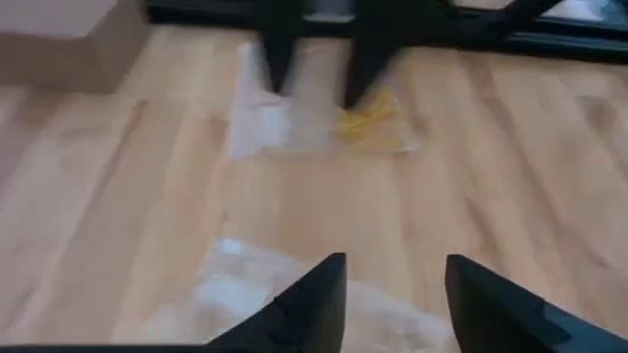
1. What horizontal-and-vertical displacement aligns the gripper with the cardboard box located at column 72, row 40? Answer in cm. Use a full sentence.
The end effector points straight at the cardboard box after shifting 23.7 cm left and 8.1 cm up.
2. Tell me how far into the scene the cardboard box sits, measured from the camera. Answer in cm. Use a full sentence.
The distance from the camera to the cardboard box is 27.9 cm.
